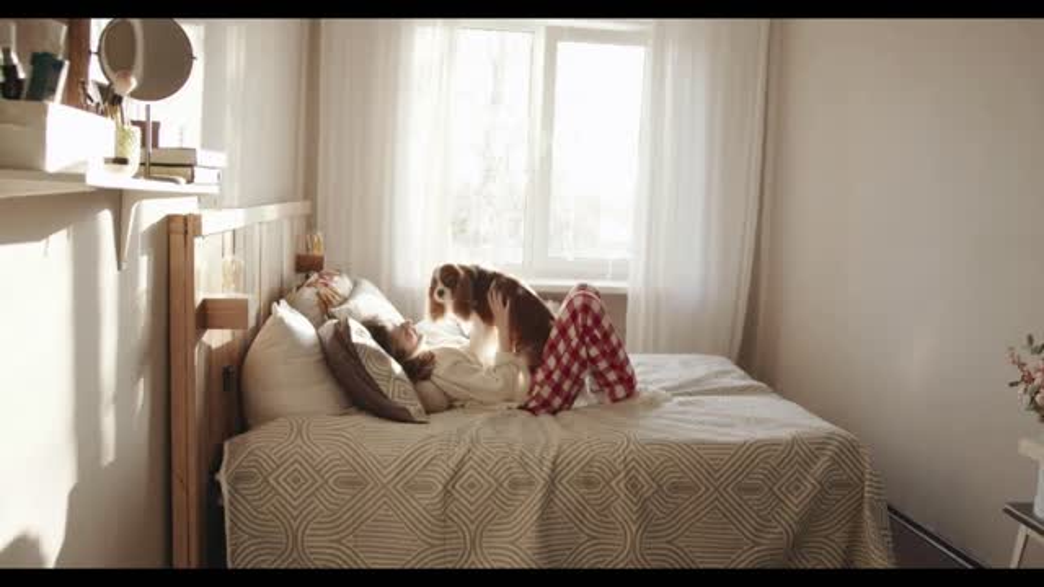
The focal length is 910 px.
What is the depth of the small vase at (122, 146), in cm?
148.5
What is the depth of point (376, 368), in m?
2.375
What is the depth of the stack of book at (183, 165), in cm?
178.5
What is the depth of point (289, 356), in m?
2.350
